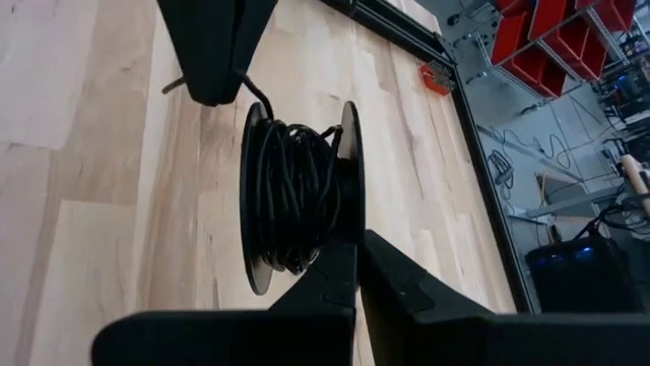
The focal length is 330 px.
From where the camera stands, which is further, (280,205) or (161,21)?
(161,21)

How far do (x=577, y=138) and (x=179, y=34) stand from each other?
576.8 cm

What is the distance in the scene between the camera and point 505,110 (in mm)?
3307

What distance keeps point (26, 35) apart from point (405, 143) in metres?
0.423

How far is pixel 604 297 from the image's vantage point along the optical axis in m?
1.967

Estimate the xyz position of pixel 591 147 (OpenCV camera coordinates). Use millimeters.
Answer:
(3899, -541, 4779)

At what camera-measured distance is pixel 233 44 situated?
86 mm

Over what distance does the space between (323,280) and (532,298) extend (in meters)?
0.597

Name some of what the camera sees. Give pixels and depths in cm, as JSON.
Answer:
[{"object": "small black two-flanged spool", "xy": [349, 174], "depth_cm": 11.0}]

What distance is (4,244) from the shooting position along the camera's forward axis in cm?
18.9

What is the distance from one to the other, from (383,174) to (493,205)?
0.264 m

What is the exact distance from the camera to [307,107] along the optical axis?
38.9 cm

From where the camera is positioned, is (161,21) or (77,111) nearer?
(77,111)

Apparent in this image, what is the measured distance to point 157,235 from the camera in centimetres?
24.1

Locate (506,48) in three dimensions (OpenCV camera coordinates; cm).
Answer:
(151.9, -115.2, 275.1)

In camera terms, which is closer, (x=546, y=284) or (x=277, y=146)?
(x=277, y=146)

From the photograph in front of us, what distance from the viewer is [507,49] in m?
2.738

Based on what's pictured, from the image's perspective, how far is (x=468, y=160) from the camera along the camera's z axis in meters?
0.603
